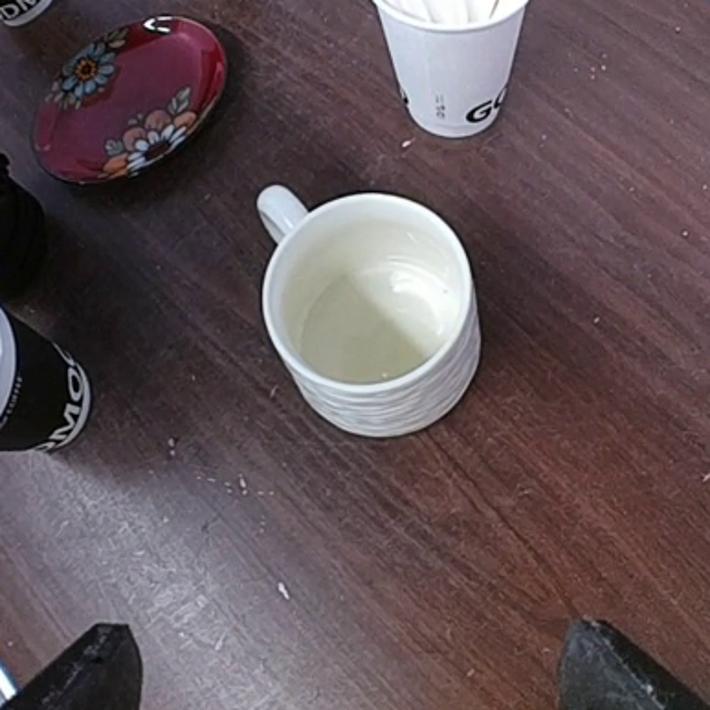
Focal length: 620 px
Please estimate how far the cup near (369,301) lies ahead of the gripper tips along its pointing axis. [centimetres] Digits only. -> 23.9
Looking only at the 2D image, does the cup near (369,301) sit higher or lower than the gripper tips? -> Higher.
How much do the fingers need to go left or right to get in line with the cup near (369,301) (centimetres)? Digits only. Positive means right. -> +1.3
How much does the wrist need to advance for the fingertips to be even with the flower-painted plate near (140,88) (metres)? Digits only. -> 0.399
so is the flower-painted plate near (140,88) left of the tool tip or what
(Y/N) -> Y.
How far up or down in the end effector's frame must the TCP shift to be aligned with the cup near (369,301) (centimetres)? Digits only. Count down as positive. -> +2.7
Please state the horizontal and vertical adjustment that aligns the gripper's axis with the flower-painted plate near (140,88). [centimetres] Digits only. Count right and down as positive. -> -15.2, -8.4
